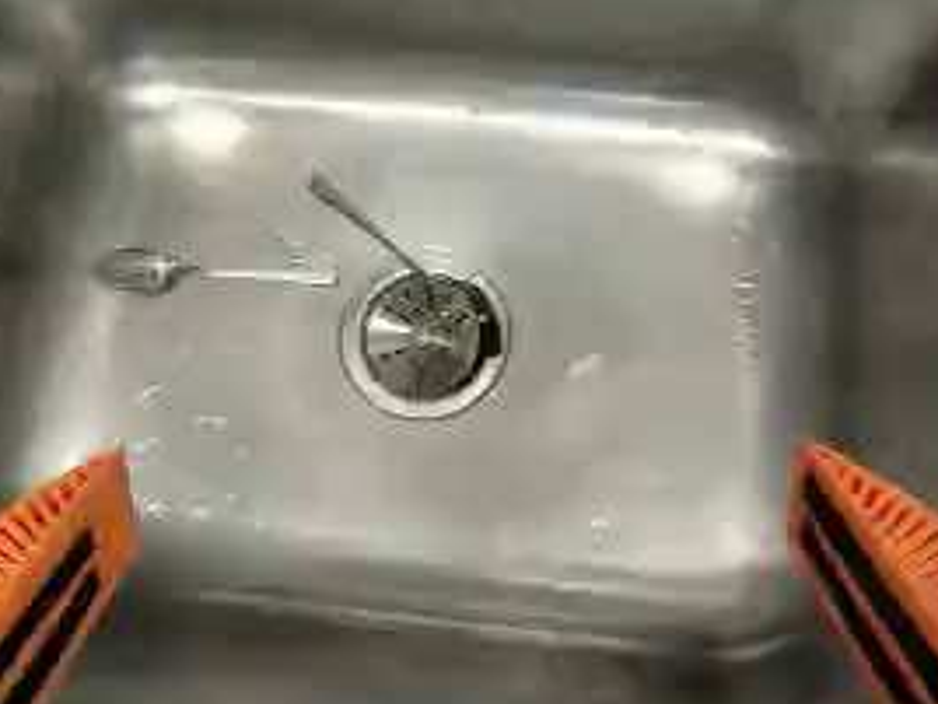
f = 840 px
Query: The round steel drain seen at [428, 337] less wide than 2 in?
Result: Nope
